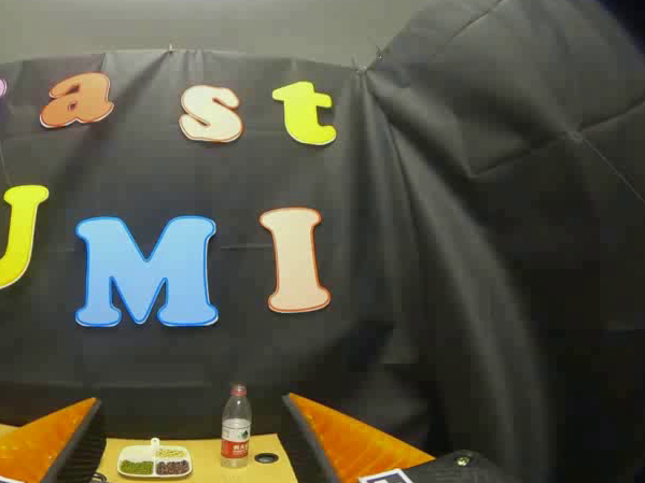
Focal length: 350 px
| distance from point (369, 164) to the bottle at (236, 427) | 869 millimeters |
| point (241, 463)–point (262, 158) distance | 862 millimeters |
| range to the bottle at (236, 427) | 591 millimeters |
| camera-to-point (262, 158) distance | 933 millimeters |
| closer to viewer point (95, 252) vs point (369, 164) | point (95, 252) |
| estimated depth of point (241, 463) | 581 millimeters |
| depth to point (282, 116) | 1004 millimeters |
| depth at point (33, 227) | 643 millimeters |
